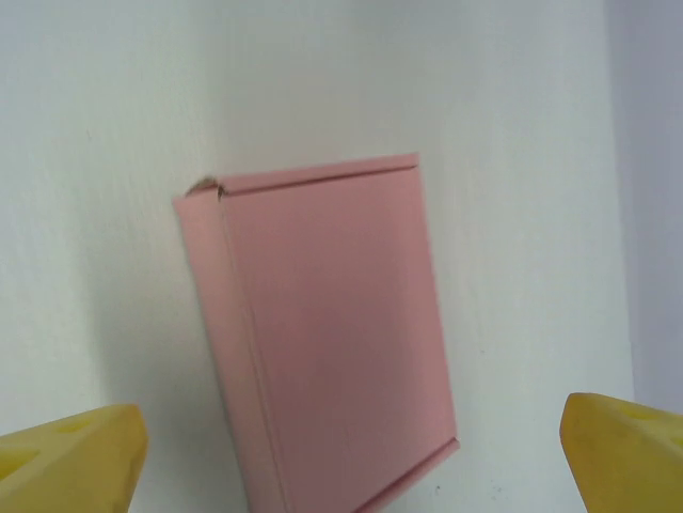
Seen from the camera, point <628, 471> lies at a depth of 7.3 centimeters.
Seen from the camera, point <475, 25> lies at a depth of 29.3 centimeters.
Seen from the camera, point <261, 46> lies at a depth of 19.5 centimeters.
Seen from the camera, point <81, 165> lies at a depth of 15.2 centimeters.
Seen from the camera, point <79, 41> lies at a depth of 15.1 centimeters.
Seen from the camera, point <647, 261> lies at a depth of 44.8 centimeters.
